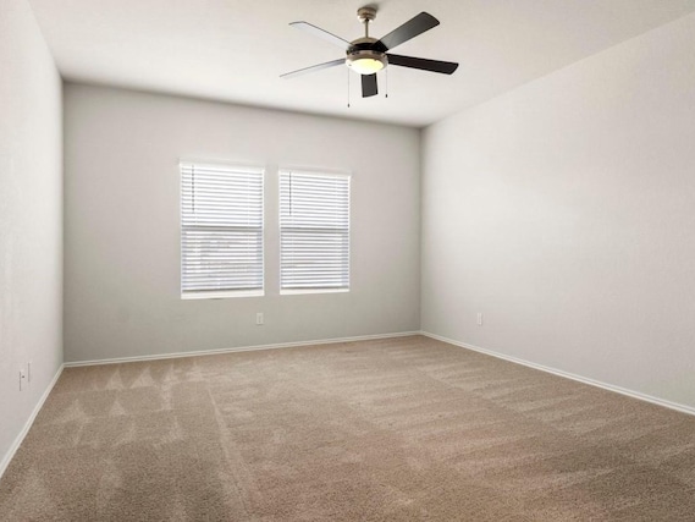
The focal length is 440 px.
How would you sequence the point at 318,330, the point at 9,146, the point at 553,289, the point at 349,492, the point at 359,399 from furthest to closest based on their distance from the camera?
the point at 318,330, the point at 553,289, the point at 359,399, the point at 9,146, the point at 349,492

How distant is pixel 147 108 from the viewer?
15.2ft

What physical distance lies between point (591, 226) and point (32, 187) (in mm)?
4291

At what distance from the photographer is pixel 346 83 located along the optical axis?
14.2 ft

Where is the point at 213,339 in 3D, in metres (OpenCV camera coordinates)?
(-1.49, 0.87, 4.90)

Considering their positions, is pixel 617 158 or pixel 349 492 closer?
pixel 349 492

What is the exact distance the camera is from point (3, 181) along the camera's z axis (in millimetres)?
2318

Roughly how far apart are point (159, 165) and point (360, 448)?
3.63 meters

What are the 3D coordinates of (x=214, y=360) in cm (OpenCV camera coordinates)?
(-139, 103, 461)

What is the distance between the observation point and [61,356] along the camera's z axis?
4246mm

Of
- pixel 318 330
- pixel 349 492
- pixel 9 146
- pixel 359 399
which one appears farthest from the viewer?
pixel 318 330

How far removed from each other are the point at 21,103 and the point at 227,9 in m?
1.42

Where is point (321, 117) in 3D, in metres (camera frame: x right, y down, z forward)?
(-0.31, -1.75, 5.43)

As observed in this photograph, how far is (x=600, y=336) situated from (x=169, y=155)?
449 cm

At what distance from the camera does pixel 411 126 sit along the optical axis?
19.4ft

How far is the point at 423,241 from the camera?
19.7 ft

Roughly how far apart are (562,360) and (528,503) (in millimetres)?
2389

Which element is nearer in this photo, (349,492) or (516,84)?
(349,492)

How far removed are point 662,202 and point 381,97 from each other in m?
2.78

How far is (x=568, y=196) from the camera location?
4003mm

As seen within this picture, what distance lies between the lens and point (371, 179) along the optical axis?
5.74 metres

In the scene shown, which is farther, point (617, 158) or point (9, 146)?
point (617, 158)

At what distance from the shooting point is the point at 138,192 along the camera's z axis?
4.60 metres
